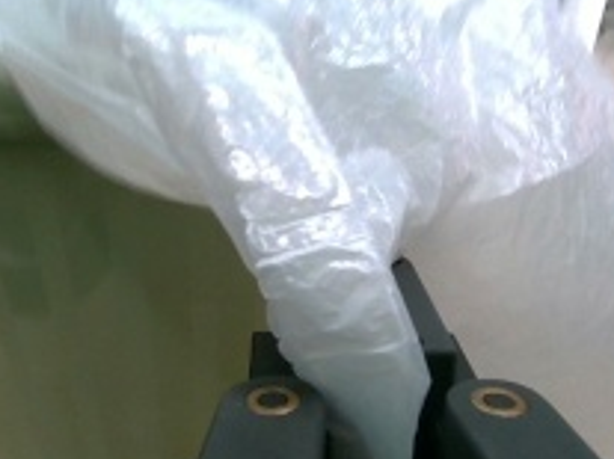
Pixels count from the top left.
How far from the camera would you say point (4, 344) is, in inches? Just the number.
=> 7.0
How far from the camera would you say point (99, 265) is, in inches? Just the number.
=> 6.4
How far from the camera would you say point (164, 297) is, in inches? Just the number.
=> 6.7
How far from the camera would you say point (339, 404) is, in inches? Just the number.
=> 3.1
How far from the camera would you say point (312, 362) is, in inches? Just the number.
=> 3.1
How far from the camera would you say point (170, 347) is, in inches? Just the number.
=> 7.2
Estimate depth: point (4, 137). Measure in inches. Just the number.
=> 5.5
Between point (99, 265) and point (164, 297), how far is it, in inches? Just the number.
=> 0.8
